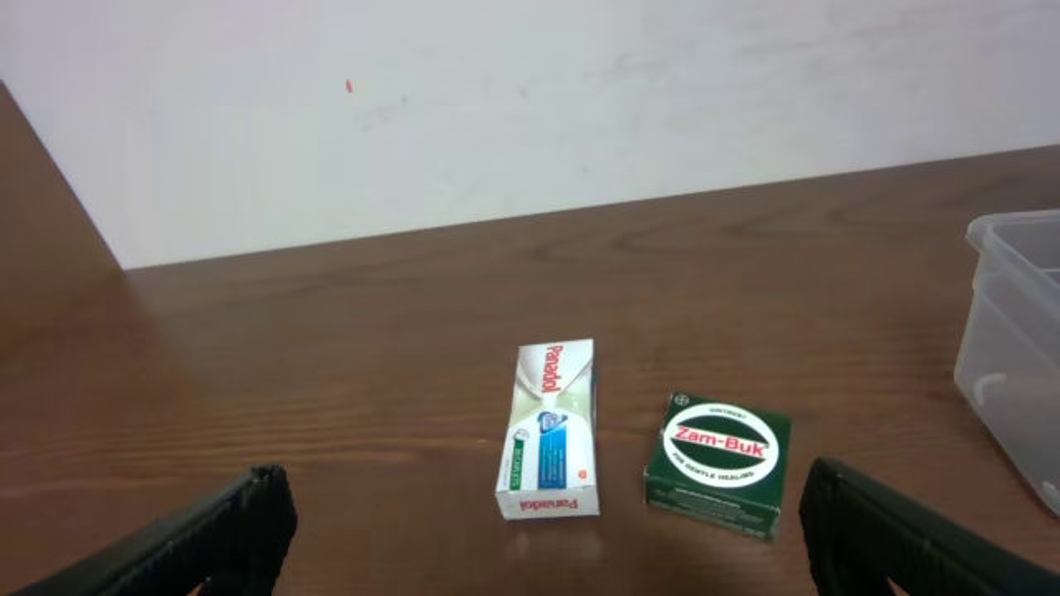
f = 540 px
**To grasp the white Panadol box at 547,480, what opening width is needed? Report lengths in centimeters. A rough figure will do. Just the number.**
5

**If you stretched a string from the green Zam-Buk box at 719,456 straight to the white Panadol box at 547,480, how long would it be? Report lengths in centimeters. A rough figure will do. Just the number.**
9

